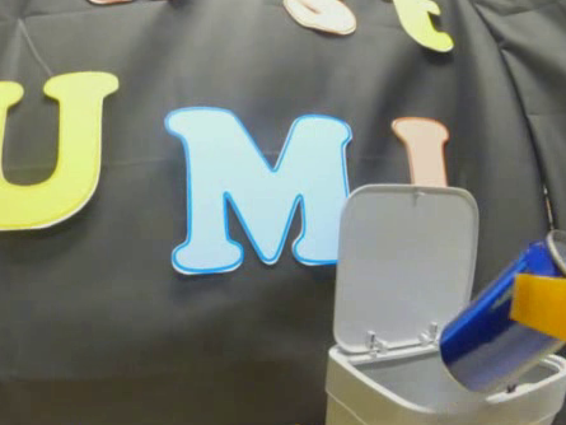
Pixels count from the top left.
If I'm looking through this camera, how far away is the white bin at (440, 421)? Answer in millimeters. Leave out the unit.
247
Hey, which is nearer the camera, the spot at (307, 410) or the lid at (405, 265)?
lid at (405, 265)
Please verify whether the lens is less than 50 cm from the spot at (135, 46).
No
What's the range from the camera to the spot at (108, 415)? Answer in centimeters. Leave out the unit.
55.0
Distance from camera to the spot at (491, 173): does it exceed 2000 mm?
No
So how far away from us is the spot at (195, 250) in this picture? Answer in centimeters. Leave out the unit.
63.0
